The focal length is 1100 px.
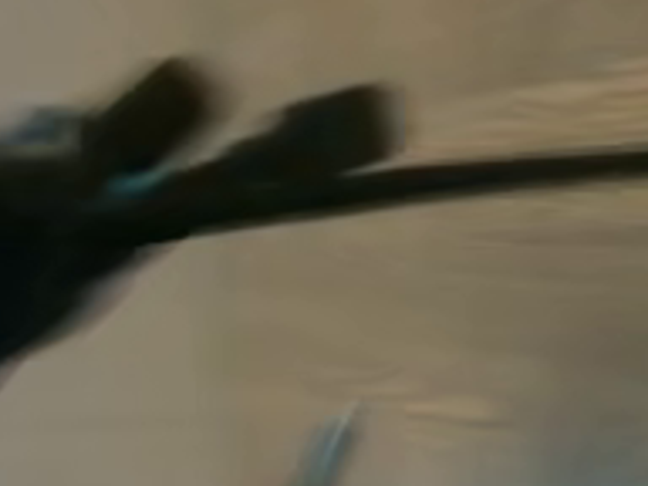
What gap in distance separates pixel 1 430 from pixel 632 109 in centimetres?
63.3

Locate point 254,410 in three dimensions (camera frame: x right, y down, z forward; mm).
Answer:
(-49, 132, 919)

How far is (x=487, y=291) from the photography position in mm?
580

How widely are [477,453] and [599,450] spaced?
11.2cm

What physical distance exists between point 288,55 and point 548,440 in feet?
1.33

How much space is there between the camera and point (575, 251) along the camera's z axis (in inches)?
19.92

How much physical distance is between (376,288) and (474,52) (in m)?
0.18

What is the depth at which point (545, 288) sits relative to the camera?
20.91 inches

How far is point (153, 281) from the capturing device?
0.98 m

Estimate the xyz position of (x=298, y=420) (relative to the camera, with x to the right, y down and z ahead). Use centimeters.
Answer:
(-1.4, 12.8, 82.9)

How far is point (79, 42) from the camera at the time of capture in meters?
0.95

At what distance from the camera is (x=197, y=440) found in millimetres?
990

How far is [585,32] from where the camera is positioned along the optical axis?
1.618 ft

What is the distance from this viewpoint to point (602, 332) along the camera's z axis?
48.8 cm

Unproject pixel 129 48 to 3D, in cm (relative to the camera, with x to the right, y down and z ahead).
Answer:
(-15.2, -16.1, 96.6)

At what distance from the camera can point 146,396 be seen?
975 millimetres

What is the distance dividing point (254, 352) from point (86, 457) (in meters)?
0.16
